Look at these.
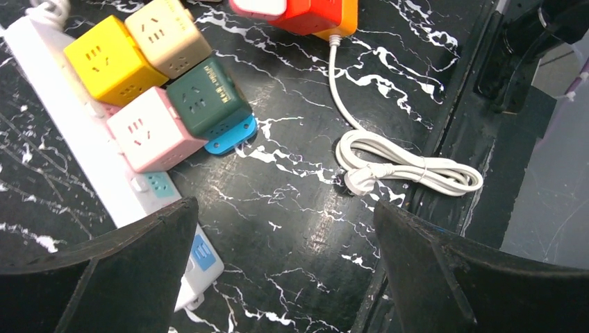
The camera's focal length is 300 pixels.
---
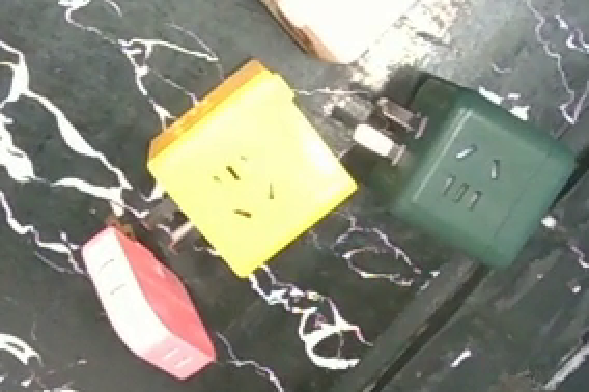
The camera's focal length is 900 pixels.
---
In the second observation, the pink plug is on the left.
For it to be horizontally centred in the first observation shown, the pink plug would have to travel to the right.
